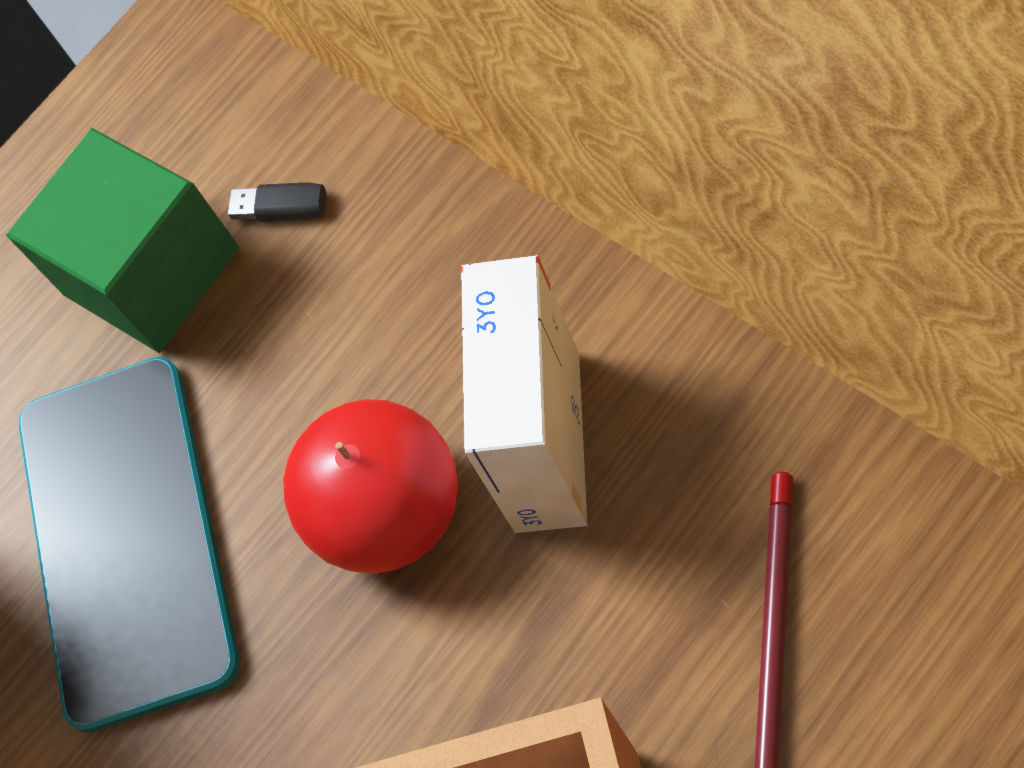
Prompt: How far apart, point to point, are the box at x=522, y=395 and the phone at x=126, y=547?
Response: 18.5 centimeters

Prompt: How far apart, point to point, are the surface at x=1011, y=206 and the block at x=125, y=239?
Response: 35.3 centimeters

Prompt: How far apart, point to point, are the USB stick at x=278, y=202 and the surface at x=496, y=700?
Response: 22.8 centimeters

Prompt: How far apart, point to point, are the surface at x=169, y=533 and the surface at x=447, y=460?
Response: 11.9 centimeters

Prompt: How far apart, point to point, are the surface at x=502, y=499 and the surface at x=478, y=20?
Response: 16.5 centimeters

Prompt: Report the depth value at the USB stick at x=278, y=202.
Response: 72.7 centimeters

Prompt: Which is nearer to the camera, would you say: the block at x=125, y=239 or the box at x=522, y=395?
Response: the box

